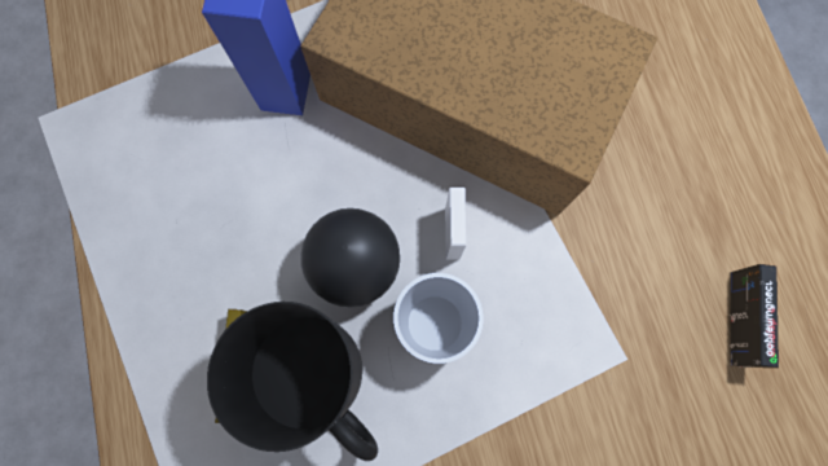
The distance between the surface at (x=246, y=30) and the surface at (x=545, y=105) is 18.7 cm.
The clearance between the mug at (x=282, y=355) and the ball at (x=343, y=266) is 0.9 cm.
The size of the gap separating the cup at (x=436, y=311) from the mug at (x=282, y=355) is 2.8 cm.
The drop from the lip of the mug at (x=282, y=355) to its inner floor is 7.8 cm.
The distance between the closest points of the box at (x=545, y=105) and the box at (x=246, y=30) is 1.1 cm.
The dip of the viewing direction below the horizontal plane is 77 deg.
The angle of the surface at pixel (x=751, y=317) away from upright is 0 deg.
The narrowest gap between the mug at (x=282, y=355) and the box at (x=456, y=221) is 8.6 cm.
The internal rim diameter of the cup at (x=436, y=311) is 5.0 cm.
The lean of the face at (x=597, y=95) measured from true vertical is 90 deg.
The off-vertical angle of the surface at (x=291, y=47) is 0 deg.
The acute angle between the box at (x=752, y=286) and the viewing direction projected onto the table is 7 deg.
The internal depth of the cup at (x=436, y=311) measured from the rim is 5.3 cm.
